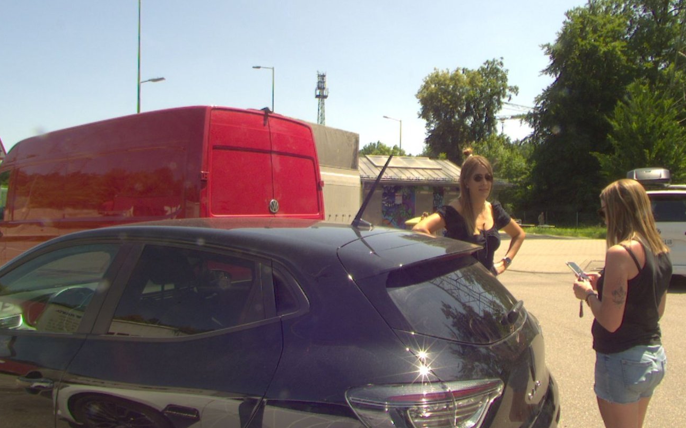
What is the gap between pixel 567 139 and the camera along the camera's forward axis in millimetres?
48704

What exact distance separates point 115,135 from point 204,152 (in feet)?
5.06

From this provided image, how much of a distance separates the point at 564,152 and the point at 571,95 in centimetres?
573

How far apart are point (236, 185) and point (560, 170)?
5049 cm

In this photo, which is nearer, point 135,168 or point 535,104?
point 135,168

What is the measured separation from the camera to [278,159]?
565cm

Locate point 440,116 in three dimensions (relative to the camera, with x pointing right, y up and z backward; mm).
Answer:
(11764, 11407, -62613)

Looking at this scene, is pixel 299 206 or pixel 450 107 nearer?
pixel 299 206

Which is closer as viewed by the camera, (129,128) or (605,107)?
(129,128)

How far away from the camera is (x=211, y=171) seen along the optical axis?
5.02 m

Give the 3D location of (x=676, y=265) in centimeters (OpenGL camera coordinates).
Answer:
(141, -21, -216)

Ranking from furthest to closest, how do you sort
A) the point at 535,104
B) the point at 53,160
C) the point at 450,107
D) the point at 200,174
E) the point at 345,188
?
1. the point at 450,107
2. the point at 535,104
3. the point at 345,188
4. the point at 53,160
5. the point at 200,174

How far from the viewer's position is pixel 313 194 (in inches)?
240

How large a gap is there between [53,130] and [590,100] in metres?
53.6

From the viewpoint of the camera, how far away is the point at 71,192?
6.36 metres

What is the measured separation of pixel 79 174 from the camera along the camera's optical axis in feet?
20.6

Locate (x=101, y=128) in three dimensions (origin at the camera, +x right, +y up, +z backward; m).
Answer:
(-2.80, 0.95, -6.13)

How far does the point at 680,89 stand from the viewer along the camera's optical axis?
159 ft

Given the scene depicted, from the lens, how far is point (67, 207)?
6.40 meters

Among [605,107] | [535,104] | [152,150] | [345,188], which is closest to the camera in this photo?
[152,150]

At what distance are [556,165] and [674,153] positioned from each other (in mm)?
22089

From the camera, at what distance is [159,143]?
17.5 ft

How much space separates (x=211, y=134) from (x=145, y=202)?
106cm
